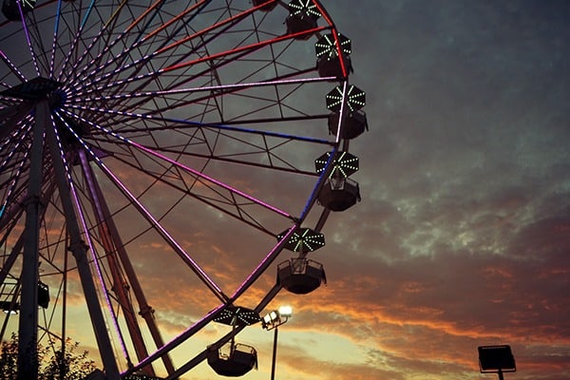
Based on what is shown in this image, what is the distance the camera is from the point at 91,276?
14062 mm

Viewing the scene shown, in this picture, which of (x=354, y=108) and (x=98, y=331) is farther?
(x=354, y=108)

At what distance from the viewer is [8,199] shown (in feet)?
58.7

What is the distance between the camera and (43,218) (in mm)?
20469

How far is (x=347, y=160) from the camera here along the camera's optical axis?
20812 millimetres

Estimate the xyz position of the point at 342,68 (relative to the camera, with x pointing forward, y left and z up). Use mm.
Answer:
(20953, -1983, 4179)

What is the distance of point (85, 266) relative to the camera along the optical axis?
1420 centimetres

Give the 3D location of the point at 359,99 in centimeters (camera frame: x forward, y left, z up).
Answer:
(2188, -269, 327)

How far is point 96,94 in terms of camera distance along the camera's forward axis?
19578mm

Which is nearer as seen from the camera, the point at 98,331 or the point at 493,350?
the point at 98,331

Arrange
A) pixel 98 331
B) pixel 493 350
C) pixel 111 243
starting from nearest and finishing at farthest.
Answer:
pixel 98 331
pixel 493 350
pixel 111 243

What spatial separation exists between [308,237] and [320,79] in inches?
210

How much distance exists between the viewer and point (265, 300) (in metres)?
19.0

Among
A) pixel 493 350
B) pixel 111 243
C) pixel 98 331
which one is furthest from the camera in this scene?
pixel 111 243

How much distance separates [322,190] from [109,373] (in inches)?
393

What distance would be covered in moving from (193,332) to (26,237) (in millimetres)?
5427

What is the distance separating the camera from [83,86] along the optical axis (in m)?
19.1

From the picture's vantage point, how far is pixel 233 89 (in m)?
21.4

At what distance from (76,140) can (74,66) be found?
2353 mm

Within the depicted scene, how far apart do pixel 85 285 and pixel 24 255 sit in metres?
1.51

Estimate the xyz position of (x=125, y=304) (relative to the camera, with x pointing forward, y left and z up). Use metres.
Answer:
(20.19, 5.29, -3.81)

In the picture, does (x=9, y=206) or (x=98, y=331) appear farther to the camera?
(x=9, y=206)

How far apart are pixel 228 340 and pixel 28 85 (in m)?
9.60
